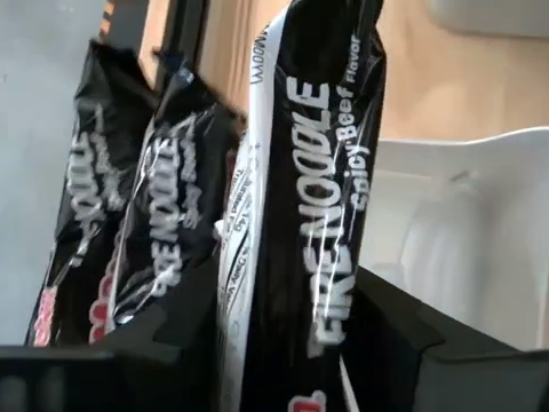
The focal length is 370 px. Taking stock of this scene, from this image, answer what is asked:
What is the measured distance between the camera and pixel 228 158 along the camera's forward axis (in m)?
0.107

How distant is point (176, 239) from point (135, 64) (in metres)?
0.055

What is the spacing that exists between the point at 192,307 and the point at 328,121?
1.78 inches

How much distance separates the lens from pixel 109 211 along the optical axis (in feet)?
0.356

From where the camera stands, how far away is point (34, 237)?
1226 millimetres

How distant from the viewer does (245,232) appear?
0.072 m

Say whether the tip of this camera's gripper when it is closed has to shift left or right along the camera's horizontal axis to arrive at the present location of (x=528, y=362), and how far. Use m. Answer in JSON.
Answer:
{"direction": "right", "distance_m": 0.026}

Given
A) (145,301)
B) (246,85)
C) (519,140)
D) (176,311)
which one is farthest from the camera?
(246,85)

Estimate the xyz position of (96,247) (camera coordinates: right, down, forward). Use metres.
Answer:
(-0.054, 0.013, 0.109)

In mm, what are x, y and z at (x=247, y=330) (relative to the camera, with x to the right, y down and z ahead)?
(-5, 23, 69)

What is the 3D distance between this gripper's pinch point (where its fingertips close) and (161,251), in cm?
3.6

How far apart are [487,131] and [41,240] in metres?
1.379

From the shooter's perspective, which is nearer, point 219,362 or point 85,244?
point 219,362

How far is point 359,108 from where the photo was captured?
0.077 metres

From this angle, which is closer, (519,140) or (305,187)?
(305,187)

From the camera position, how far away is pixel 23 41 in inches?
51.69

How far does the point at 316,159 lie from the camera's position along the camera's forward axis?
74 mm

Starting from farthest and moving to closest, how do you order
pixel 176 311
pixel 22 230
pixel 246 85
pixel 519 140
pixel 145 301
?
pixel 22 230 → pixel 246 85 → pixel 519 140 → pixel 145 301 → pixel 176 311

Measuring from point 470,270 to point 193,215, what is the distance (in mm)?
168

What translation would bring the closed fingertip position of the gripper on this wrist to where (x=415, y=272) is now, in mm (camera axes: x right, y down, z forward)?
(75, 17, 100)

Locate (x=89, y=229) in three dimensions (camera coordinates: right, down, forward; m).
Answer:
(-0.056, 0.007, 0.108)

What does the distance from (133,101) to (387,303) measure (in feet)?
0.294

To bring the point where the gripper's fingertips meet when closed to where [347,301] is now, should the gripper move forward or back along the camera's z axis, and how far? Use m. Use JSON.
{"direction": "back", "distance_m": 0.039}

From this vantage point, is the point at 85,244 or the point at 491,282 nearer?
the point at 85,244

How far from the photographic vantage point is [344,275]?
71mm

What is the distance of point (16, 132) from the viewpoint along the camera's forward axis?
1.276 metres

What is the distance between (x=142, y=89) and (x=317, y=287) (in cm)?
8.1
